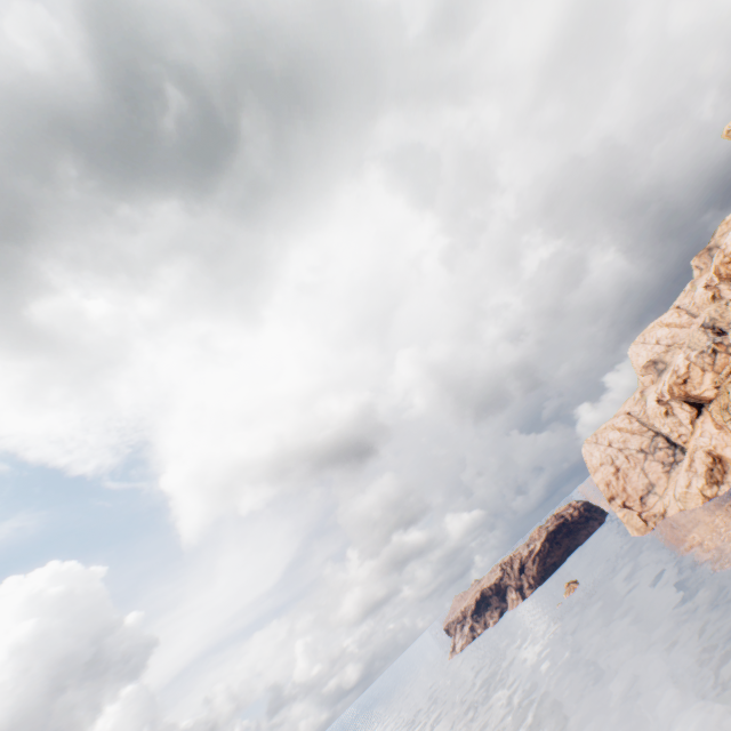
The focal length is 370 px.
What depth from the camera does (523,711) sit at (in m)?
76.2

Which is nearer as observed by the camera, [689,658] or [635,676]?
[689,658]

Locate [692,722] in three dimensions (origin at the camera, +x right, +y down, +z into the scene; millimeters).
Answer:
(37939, 41382, 42375)

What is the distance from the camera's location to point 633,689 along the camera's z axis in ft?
181

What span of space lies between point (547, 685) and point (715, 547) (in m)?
44.0

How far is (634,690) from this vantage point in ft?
180

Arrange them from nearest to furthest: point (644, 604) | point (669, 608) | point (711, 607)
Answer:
point (711, 607) < point (669, 608) < point (644, 604)

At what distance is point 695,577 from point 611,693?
2658 cm

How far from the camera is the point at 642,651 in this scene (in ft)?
200

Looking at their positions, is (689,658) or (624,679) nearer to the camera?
(689,658)

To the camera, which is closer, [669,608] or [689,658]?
[689,658]

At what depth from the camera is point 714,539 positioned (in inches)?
2864

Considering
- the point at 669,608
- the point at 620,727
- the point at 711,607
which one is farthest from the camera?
the point at 669,608

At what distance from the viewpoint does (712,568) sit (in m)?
65.2

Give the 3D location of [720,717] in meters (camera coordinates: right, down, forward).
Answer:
(38.93, 38.68, 40.12)

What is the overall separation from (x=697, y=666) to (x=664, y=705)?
6.85 metres

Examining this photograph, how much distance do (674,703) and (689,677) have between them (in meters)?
4.08

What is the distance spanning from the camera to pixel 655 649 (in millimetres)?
58875

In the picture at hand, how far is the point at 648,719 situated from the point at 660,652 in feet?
42.2

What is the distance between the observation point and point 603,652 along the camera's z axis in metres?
70.3

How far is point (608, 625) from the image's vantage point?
3073 inches

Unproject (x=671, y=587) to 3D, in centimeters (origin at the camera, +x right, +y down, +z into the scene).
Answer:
(5904, 4293, 7062)

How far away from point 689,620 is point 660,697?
15.0m
